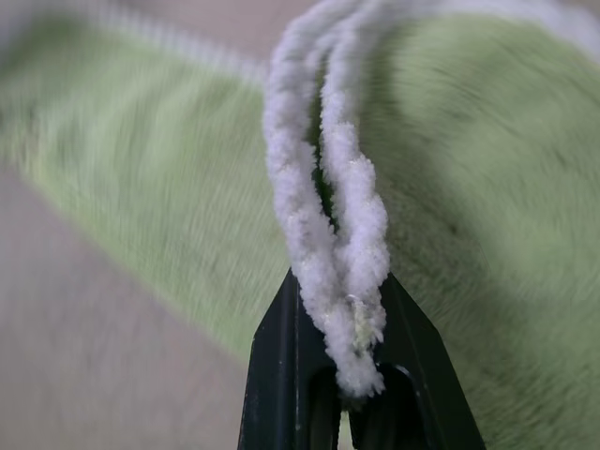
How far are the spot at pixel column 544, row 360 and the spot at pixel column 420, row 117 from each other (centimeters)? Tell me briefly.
About 6.9 centimeters apart.
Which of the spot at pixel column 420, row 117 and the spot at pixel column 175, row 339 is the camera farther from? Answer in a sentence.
The spot at pixel column 175, row 339 is farther.
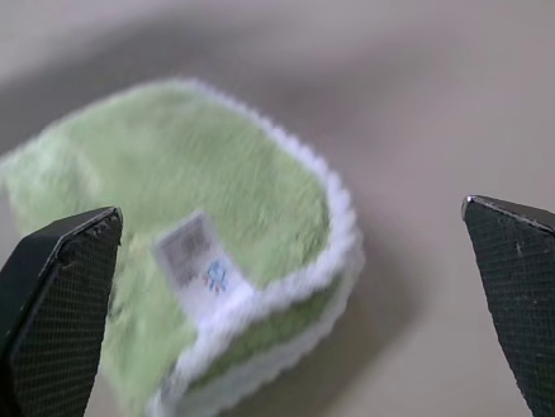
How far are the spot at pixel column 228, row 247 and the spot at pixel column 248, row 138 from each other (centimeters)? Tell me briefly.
About 5.4 centimeters apart.
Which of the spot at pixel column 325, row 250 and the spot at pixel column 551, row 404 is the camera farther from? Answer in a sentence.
The spot at pixel column 325, row 250 is farther.
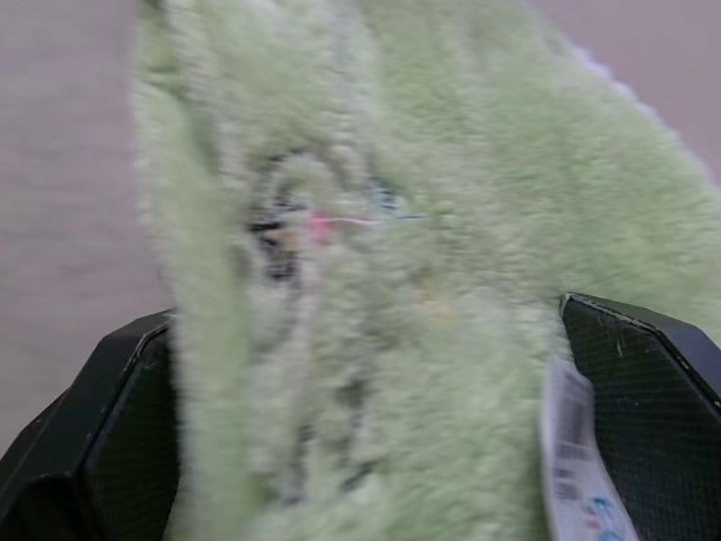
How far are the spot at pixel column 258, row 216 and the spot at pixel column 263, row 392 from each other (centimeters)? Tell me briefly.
About 2.4 centimeters apart.
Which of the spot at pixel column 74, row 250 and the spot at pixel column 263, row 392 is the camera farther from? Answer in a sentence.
The spot at pixel column 74, row 250 is farther.
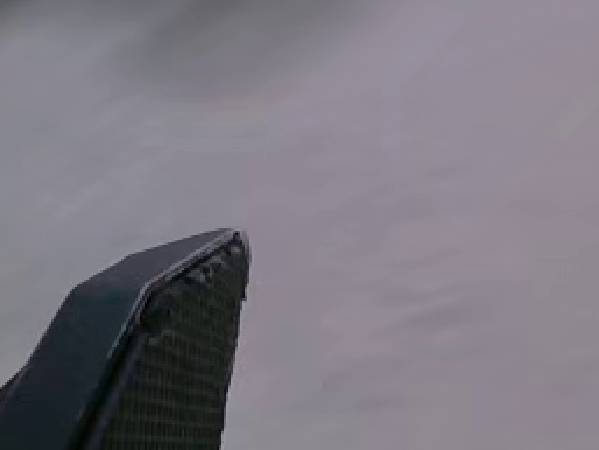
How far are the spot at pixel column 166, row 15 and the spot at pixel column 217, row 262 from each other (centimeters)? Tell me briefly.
About 26.6 centimeters apart.
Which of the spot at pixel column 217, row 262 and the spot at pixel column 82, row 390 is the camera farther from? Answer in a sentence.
The spot at pixel column 217, row 262 is farther.
